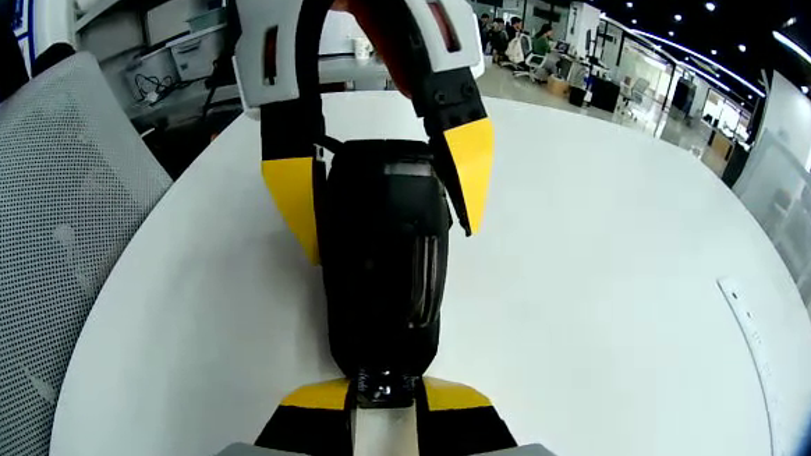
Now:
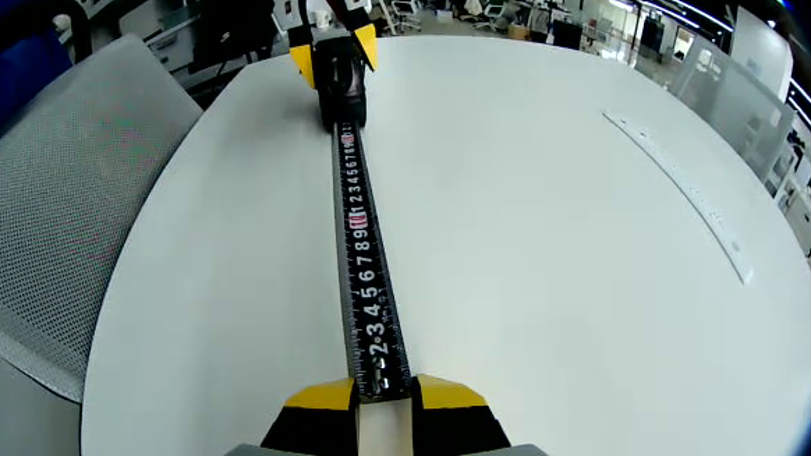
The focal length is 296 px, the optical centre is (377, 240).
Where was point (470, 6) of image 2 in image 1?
[511, 53]
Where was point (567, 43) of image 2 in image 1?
[603, 104]
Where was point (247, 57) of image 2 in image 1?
hidden
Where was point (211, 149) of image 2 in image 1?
[146, 301]
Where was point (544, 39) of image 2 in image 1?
[582, 97]
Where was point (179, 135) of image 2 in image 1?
[127, 224]
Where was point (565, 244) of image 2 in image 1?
out of view
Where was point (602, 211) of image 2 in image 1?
out of view
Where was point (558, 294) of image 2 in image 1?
out of view
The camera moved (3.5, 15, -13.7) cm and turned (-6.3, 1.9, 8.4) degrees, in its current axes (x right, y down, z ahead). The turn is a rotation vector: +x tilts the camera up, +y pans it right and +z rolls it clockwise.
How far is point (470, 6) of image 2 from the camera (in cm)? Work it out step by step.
Same point in image 1: (511, 53)
Lens distortion: too large to triangulate
Estimated depth ≈ 376.0 cm
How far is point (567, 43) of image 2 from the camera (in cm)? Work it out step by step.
Same point in image 1: (603, 104)
Lens distortion: too large to triangulate
Estimated depth ≈ 315.7 cm
